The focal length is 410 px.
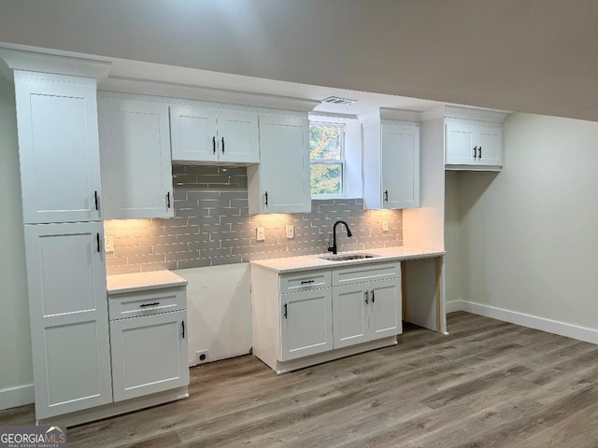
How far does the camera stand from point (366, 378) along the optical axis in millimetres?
3369

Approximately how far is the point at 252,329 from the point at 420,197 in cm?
230

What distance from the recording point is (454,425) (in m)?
2.63

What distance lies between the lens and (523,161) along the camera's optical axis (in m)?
4.50

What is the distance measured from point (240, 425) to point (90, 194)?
5.94 feet

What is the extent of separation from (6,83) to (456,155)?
402 cm

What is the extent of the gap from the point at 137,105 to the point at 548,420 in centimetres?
362

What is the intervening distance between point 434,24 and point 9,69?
8.50ft

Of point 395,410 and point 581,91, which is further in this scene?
point 395,410

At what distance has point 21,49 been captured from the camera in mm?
2396

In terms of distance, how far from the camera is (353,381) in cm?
332

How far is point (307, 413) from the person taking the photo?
281cm

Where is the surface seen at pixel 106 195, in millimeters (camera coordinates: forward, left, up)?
(3018, 1416, 210)

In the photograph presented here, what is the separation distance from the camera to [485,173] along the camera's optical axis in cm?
490

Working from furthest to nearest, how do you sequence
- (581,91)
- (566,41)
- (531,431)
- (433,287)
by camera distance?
(433,287), (531,431), (581,91), (566,41)

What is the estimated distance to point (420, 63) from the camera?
4.35ft

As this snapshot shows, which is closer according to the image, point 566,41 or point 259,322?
point 566,41

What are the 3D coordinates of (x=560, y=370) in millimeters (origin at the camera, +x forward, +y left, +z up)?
(3408, -2176, -1218)

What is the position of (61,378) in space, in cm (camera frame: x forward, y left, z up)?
(264, 154, -100)

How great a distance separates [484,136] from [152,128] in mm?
3482

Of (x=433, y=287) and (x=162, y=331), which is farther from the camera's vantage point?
(x=433, y=287)

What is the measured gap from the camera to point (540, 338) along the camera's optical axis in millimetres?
4184

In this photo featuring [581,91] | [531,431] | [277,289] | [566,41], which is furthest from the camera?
[277,289]
